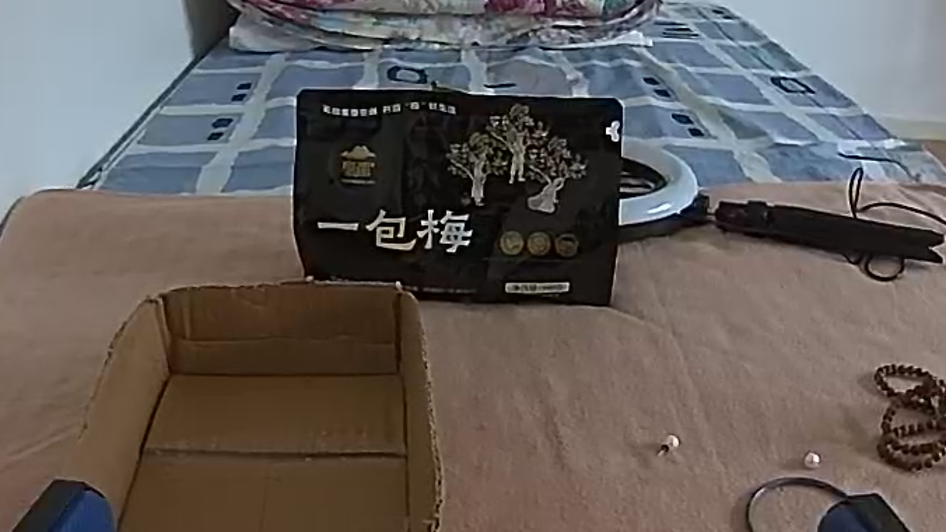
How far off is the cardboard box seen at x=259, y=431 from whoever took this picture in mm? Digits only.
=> 491
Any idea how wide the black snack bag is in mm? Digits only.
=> 148
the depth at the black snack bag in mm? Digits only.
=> 622
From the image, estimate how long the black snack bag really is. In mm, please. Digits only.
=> 236
